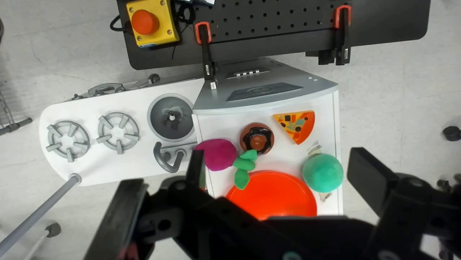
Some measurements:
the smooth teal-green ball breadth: 6.6cm
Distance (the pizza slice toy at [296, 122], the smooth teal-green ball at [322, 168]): 8.9cm
